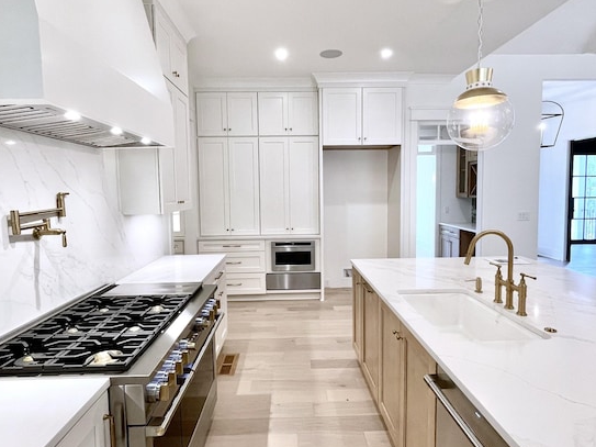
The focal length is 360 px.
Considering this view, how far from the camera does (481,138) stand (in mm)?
2336

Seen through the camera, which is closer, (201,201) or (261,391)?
(261,391)

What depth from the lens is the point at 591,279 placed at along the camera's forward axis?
2.15 metres

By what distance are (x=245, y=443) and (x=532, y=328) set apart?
1635mm

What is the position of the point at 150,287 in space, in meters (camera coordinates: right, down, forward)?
(-0.86, 0.37, 2.11)

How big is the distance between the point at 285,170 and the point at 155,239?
1.99 metres

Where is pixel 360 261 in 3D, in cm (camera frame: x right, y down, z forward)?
(48, 29, 275)

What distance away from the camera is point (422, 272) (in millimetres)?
2378

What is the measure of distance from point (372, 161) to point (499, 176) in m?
1.65

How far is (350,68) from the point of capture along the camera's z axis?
4074 millimetres

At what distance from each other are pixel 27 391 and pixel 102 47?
45.1 inches

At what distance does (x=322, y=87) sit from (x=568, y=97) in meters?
5.47

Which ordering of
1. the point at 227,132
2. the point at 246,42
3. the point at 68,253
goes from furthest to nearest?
the point at 227,132
the point at 246,42
the point at 68,253

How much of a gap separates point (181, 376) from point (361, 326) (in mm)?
1512

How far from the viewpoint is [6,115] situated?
121cm

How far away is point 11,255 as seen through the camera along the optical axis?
1442mm

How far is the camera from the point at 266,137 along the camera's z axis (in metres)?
4.43

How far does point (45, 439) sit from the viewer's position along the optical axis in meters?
0.82

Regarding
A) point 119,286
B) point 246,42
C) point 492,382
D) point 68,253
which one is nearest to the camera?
point 492,382

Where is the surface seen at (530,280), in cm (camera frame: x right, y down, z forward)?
(137, 34, 210)

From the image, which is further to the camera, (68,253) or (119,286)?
(119,286)

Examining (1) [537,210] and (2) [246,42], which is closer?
(2) [246,42]

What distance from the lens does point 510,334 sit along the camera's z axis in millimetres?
1547
